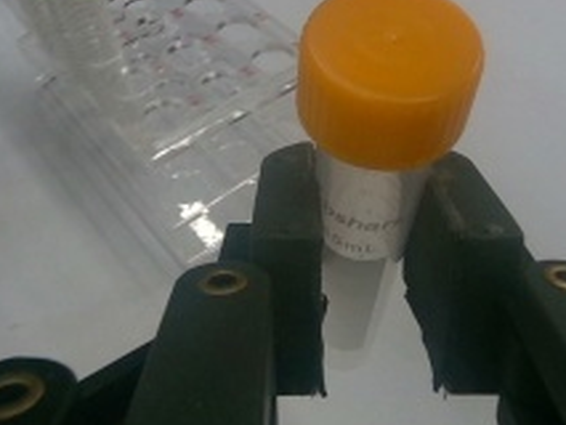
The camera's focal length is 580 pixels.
Is the surface at (229, 115) further back in the scene than the surface at (192, 309)?
(A) No (B) Yes
-> (B)
Under 100mm from the camera, the surface at (240, 33)?
(A) No (B) Yes
-> (A)
How much extra distance from the camera does the surface at (3, 240) have compared with the surface at (195, 88)?
(A) 71mm (B) 50mm (C) 100mm
-> (B)
Looking at this photo, what's the depth of the surface at (466, 280)?
(A) 160mm (B) 339mm (C) 719mm (D) 75mm
-> (D)
